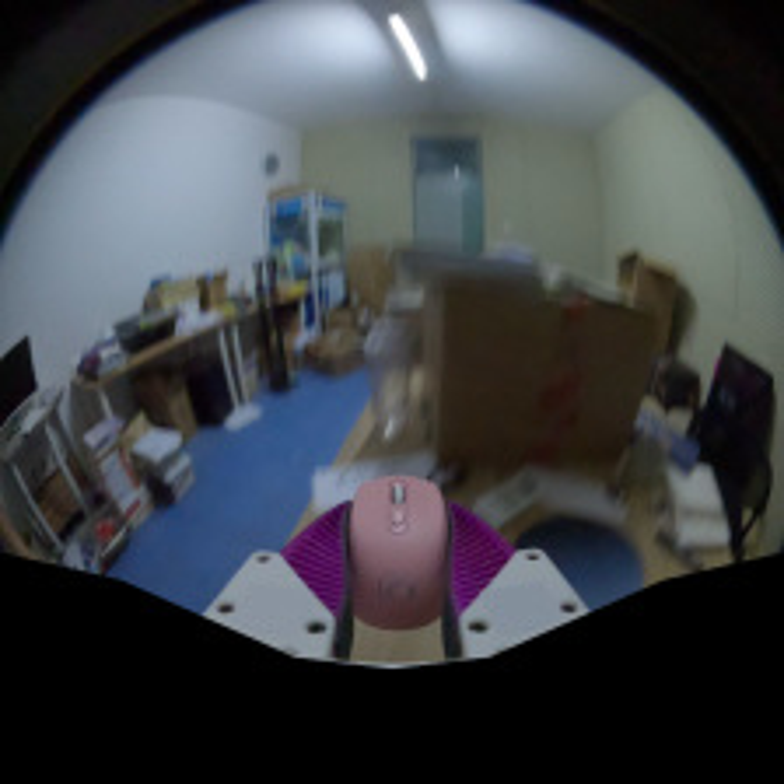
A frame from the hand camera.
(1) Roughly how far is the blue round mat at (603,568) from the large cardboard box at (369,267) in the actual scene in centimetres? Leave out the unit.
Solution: 325.1
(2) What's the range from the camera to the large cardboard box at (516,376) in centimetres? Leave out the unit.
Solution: 44.3
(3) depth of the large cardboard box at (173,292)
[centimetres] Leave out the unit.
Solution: 166.6
